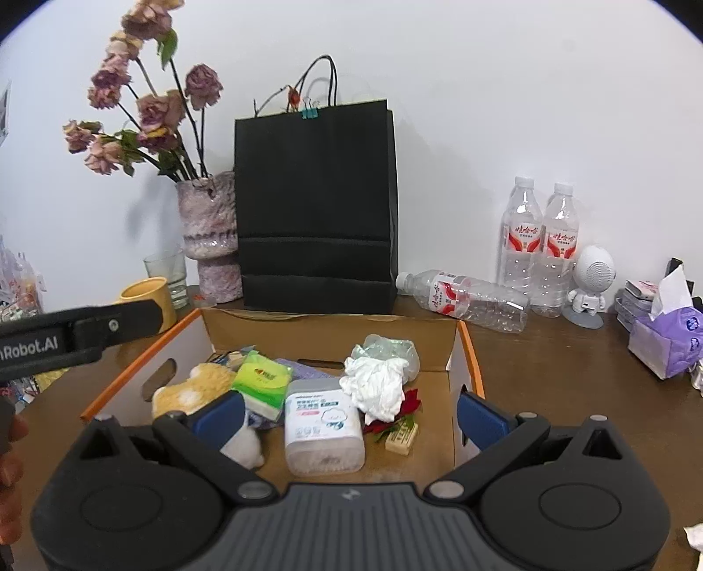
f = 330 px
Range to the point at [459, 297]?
18.7in.
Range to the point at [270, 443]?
11.4in.
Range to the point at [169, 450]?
2.8in.
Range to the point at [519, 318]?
17.2in.
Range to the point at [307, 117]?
16.4in.
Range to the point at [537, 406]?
12.2in.
